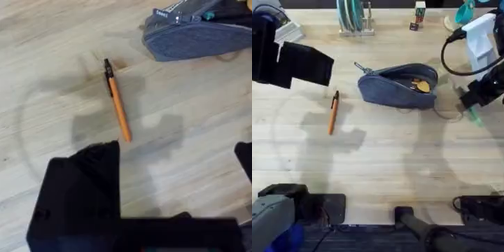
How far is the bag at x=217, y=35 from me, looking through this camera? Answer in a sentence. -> From where the picture was taken, the bag at x=217, y=35 is about 376 millimeters away.
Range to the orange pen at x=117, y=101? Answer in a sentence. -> Measured from the camera, the orange pen at x=117, y=101 is 437 millimeters away.
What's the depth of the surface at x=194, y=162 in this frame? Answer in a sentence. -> The surface at x=194, y=162 sits 475 millimeters from the camera.
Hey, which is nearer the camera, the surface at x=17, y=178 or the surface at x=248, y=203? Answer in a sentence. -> Between the surface at x=17, y=178 and the surface at x=248, y=203, the one more in the foreground is the surface at x=17, y=178.
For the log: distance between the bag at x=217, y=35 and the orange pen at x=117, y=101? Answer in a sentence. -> The distance of the bag at x=217, y=35 from the orange pen at x=117, y=101 is about 183 millimeters.
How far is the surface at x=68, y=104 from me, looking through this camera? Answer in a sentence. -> Looking through the camera, the surface at x=68, y=104 is about 432 millimeters away.
